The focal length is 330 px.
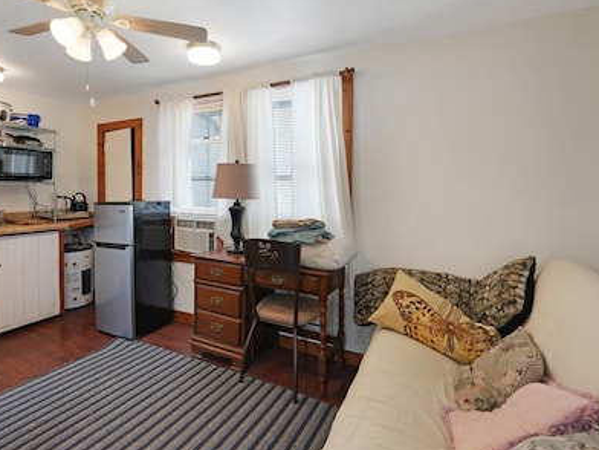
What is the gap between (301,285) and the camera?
229 centimetres

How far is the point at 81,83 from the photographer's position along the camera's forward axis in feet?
9.40

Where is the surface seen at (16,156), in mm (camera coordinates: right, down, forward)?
(-2798, -668, 2763)

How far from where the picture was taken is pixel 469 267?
2406 millimetres

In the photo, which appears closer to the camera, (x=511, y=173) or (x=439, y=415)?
(x=439, y=415)

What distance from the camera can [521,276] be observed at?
2057 mm

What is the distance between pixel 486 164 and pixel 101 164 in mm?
3806

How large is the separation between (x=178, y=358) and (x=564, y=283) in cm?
242

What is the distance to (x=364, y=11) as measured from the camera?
6.29 feet

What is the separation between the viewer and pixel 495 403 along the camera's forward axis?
58.4 inches

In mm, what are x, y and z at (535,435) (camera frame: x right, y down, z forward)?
(676, 614, 1175)

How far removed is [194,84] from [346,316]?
2482mm

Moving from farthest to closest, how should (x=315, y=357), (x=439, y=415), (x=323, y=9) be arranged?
(x=315, y=357) → (x=323, y=9) → (x=439, y=415)

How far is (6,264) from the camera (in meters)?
2.54

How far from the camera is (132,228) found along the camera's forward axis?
2.72 meters

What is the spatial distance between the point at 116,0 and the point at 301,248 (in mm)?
1825

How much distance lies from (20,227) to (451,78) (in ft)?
12.1

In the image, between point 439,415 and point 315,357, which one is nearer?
point 439,415

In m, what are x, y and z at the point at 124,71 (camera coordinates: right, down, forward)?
(-1.57, -1.37, 2.60)

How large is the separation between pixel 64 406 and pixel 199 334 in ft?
3.16

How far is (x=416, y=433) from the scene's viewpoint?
1.32 m

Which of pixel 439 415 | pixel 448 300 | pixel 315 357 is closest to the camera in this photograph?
pixel 439 415
